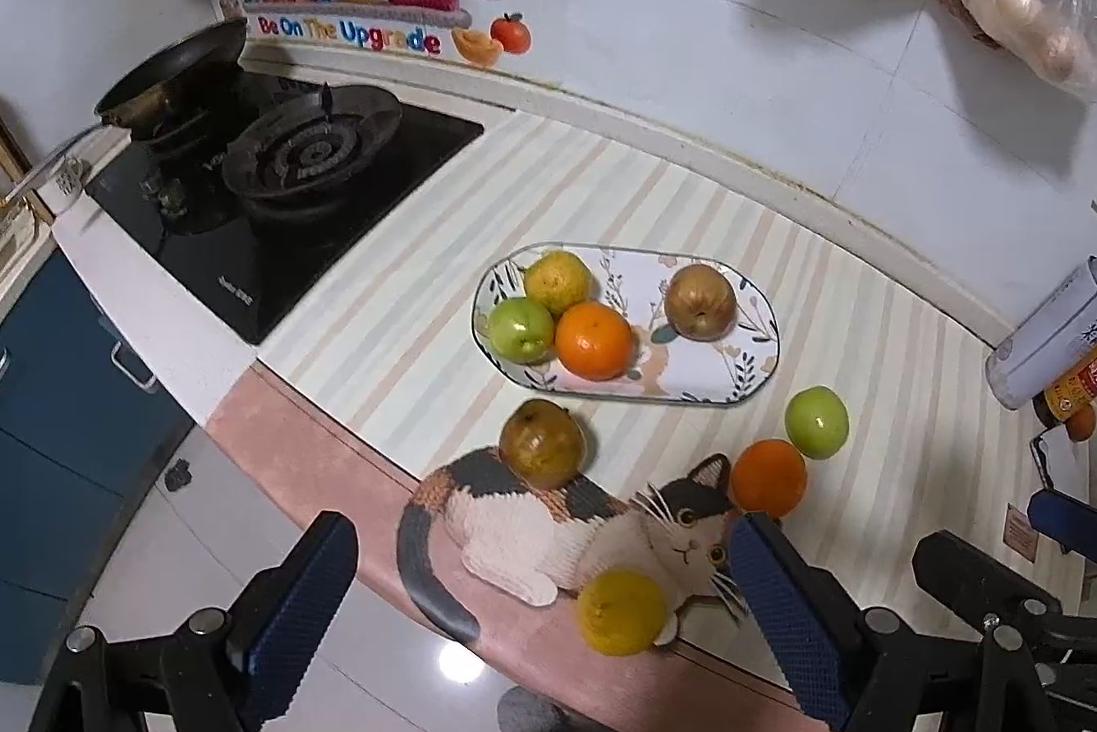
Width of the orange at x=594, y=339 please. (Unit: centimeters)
7 centimeters
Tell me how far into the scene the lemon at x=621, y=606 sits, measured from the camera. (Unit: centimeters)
29 centimeters
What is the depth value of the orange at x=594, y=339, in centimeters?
39 centimeters
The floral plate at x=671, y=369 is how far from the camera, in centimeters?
44 centimeters
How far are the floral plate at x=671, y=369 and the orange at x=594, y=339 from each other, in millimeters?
88 millimeters
